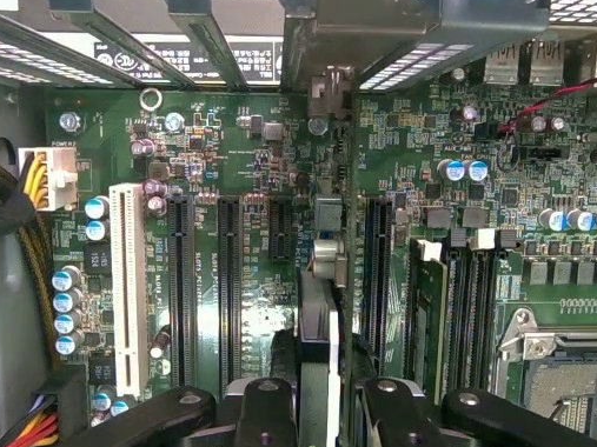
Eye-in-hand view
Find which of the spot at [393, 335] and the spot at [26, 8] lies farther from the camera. spot at [393, 335]
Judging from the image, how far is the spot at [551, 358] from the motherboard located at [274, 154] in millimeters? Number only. 152
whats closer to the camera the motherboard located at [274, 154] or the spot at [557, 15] spot at [557, 15]
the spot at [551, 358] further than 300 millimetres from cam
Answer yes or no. no
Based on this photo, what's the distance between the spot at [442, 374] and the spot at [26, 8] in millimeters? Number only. 199
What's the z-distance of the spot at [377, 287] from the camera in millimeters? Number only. 197
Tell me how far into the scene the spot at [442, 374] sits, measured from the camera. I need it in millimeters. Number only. 207
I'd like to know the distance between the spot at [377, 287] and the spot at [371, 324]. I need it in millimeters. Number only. 16
